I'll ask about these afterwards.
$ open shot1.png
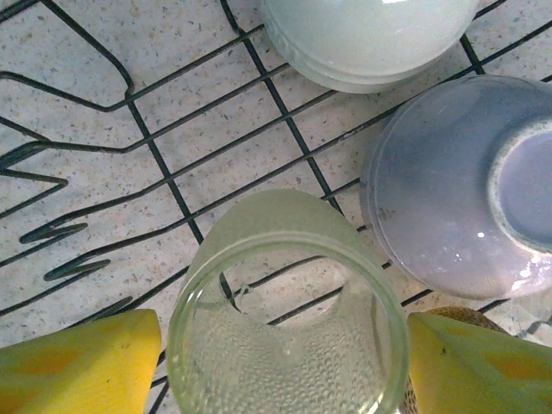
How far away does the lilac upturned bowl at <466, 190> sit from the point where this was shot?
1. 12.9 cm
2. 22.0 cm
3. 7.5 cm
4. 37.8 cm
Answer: 1
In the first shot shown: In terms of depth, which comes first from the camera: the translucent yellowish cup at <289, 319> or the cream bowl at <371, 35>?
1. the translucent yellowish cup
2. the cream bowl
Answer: 2
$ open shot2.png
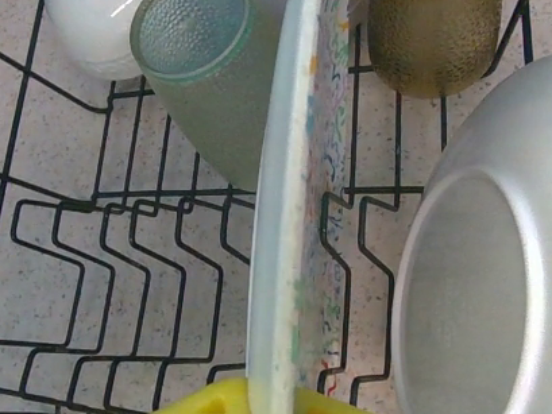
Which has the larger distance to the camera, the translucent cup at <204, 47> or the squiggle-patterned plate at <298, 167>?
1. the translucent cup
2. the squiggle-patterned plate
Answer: 1
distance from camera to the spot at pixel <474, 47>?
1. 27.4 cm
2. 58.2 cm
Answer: 1
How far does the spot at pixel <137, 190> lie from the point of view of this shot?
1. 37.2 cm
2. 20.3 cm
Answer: 1
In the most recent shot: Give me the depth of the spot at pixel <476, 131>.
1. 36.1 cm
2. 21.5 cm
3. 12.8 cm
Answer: 2
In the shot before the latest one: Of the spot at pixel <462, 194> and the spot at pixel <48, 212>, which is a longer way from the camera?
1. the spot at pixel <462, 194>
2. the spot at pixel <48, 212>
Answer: 2
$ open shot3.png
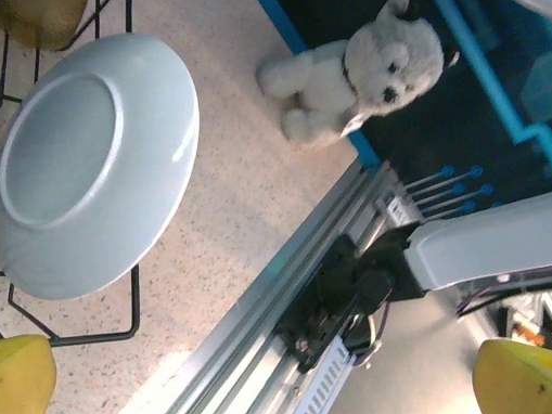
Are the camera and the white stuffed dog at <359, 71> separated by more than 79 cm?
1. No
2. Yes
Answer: 1
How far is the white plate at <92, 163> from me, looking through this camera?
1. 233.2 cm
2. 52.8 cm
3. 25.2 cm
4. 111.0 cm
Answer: 3
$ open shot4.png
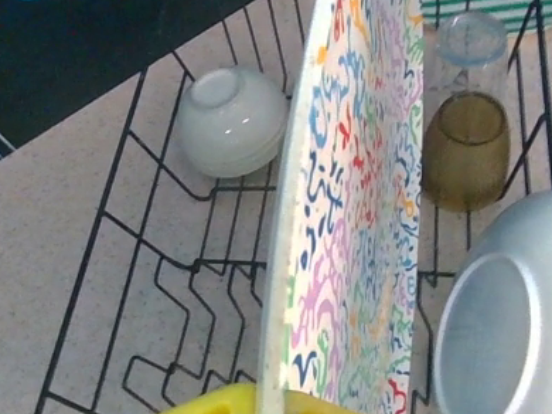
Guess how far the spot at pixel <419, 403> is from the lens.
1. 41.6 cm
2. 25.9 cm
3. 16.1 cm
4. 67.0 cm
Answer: 1
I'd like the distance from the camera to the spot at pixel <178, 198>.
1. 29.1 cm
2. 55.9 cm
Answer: 2
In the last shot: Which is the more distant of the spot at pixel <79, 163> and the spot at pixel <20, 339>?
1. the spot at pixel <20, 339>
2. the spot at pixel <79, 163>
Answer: 2
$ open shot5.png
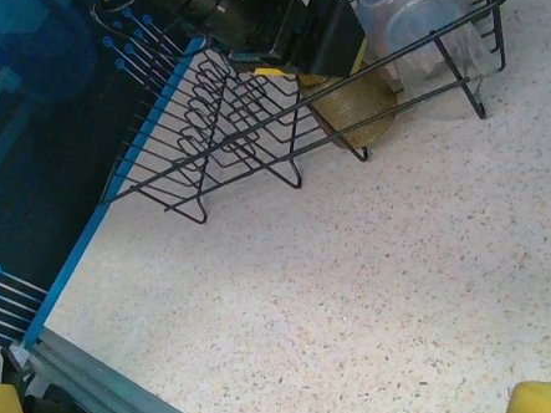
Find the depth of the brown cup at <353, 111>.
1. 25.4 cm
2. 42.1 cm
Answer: 2
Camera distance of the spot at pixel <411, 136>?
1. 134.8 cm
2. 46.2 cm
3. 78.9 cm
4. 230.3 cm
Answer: 2
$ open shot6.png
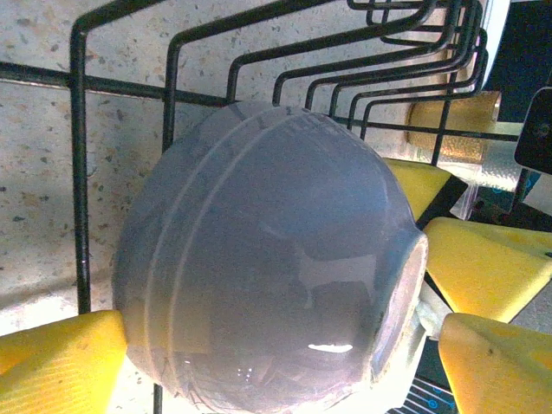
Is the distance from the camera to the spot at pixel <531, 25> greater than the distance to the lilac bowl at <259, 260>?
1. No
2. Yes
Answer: 2
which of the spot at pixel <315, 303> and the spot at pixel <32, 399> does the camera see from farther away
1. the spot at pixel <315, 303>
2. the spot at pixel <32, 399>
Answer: 1
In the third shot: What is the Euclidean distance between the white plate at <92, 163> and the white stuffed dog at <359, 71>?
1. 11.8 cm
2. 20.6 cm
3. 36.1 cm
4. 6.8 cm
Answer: 3
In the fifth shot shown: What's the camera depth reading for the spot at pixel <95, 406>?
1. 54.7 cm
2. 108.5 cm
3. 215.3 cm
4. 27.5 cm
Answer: 1
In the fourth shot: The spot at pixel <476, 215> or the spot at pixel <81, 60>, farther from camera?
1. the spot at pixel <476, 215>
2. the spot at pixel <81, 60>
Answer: 2
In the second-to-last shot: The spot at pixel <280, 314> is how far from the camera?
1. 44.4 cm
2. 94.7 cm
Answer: 1
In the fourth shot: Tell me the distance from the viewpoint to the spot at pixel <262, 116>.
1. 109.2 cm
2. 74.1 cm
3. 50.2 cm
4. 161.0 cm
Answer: 3
